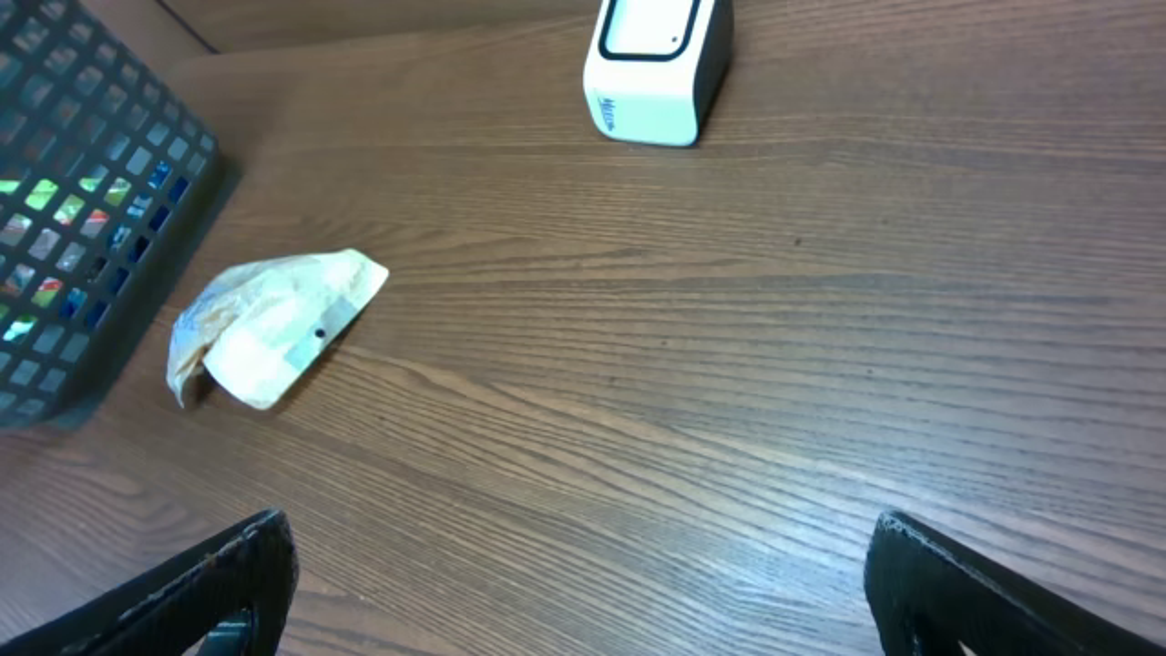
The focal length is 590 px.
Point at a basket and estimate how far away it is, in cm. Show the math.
Pixel: (112, 166)
Opposite edges: (111, 37), (111, 379)
Apparent size = 379 - 37 = 342 px
Real size ~ 32.6 cm
Depth = focal length * real size / apparent size = 590 * 32.6 / 342 = 56.2 cm
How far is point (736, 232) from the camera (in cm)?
40.5
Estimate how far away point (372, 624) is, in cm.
37.9
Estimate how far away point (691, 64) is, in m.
0.403
